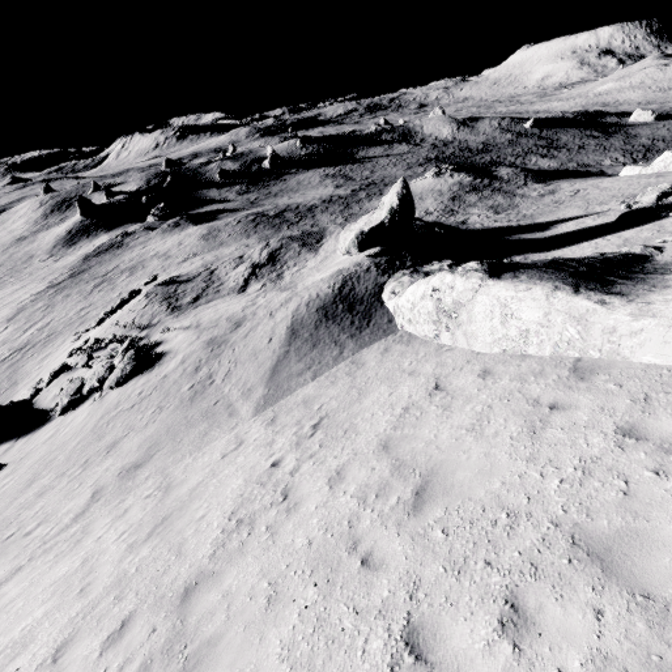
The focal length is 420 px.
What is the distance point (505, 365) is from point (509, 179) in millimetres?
46172

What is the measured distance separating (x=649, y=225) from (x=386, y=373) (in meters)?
14.2

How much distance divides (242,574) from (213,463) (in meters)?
4.70

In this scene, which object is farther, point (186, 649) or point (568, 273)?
point (568, 273)

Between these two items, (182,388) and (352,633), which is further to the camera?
(182,388)

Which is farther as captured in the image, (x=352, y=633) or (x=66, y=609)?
(x=66, y=609)

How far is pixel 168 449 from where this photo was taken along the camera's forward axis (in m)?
12.7

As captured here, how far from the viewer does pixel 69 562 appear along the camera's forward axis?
30.7ft

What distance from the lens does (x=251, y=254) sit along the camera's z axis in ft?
101

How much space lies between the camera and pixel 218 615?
598 centimetres

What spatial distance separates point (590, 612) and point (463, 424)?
410 cm

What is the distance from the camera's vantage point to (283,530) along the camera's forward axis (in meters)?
7.15

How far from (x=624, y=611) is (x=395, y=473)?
3.93m

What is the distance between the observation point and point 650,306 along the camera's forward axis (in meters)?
7.71

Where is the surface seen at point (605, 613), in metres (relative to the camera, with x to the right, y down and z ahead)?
(2.56, 2.64, 3.70)

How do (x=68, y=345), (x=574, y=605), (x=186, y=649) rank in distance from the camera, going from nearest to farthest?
(x=574, y=605) < (x=186, y=649) < (x=68, y=345)

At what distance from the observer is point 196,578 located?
6.98m

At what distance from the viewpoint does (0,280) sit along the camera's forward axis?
61003mm

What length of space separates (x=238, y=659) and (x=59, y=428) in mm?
16361

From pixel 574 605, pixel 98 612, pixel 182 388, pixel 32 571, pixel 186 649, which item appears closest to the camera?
pixel 574 605

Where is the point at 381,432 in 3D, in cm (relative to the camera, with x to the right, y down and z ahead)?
(99, 207, 884)

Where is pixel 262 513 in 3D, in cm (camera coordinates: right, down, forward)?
(-137, 337, 793)

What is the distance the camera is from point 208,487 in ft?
32.3
